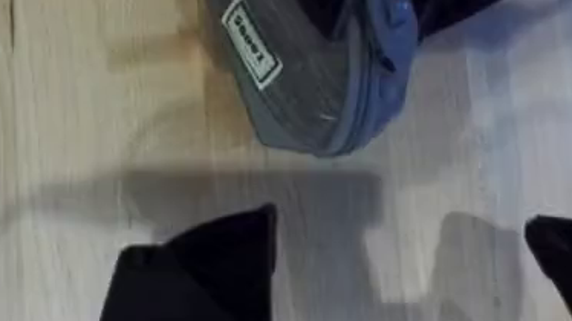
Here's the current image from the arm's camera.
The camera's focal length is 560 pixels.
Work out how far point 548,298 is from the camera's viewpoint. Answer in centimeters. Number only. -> 28.1
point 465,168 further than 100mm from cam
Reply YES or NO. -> YES
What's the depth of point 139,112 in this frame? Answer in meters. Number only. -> 0.277
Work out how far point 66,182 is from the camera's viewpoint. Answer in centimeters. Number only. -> 26.8
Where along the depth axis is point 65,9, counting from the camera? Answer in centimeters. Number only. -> 28.0
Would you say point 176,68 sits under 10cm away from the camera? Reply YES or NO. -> NO
